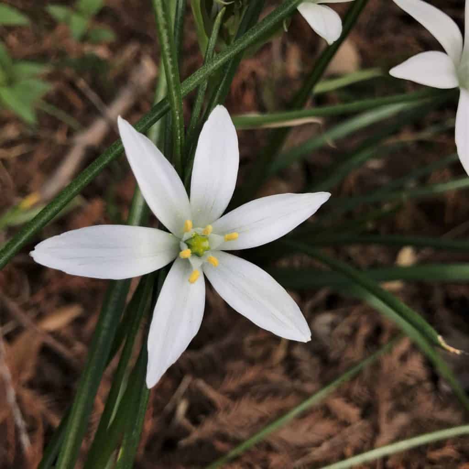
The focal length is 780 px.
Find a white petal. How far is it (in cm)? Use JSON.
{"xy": [108, 251], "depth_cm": 10.1}
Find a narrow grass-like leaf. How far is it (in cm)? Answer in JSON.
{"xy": [326, 110], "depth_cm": 12.4}
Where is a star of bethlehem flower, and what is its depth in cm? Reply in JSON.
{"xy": [190, 242], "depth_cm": 11.1}
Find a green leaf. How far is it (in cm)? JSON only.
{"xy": [27, 69], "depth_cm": 16.0}
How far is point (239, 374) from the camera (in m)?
0.170
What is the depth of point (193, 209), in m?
0.111
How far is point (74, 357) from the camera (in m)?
0.168
